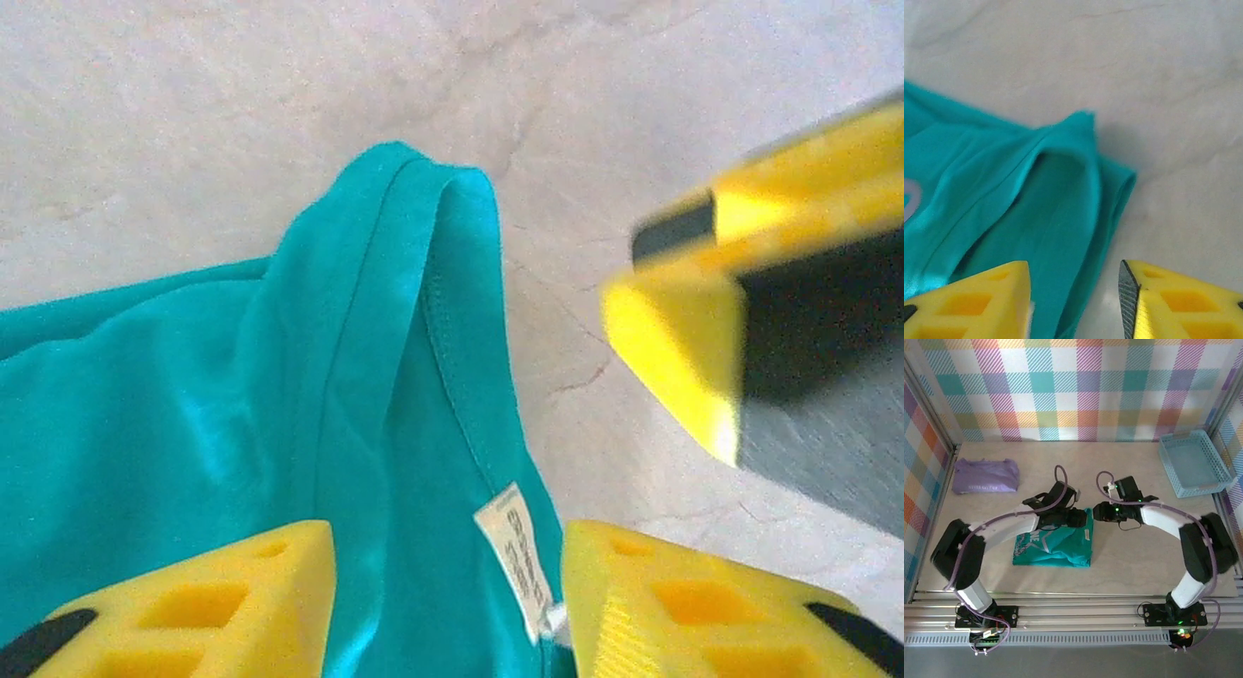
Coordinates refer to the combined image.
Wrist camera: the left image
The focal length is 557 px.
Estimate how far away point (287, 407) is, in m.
0.122
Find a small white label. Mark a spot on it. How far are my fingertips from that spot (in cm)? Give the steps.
Where the fingertips would meet: pixel (449, 551), depth ≈ 9.3 cm
Small white label: pixel (522, 555), depth ≈ 15.2 cm
Ahead = object depth − fingertip depth = 15.2 − 9.3 = 5.9 cm
Right of the fingertips ≈ 2.1 cm
Down from the fingertips ≈ 2.4 cm
Total distance = √(ahead² + right² + down²) = √(5.9² + 2.1² + 2.4²) = 6.7 cm
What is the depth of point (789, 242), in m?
0.085
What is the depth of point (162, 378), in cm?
12.2
